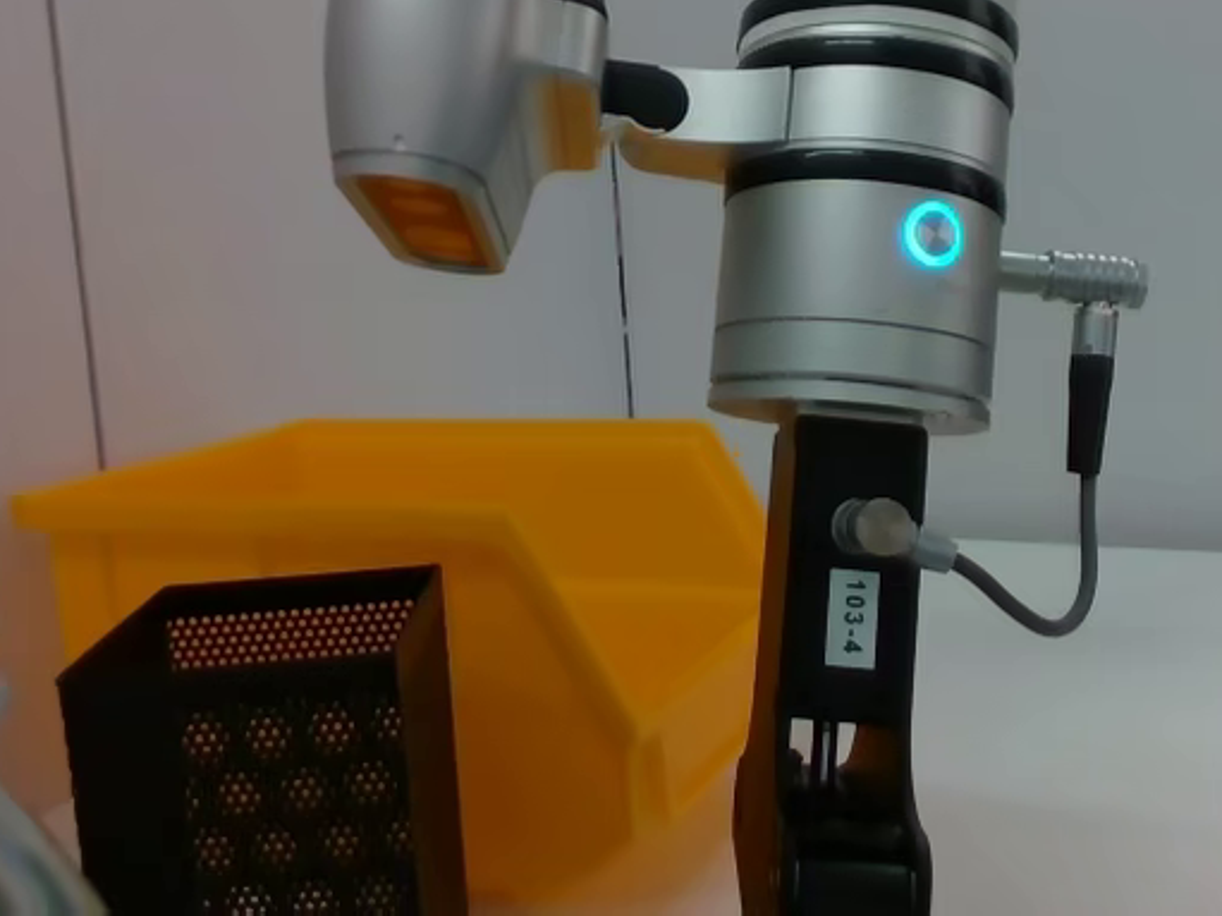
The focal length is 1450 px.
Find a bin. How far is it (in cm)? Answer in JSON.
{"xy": [522, 584], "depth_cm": 39.4}
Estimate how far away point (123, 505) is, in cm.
44.0
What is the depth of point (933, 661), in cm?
60.7
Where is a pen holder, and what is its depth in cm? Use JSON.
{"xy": [259, 752], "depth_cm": 31.2}
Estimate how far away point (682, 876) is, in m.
0.43
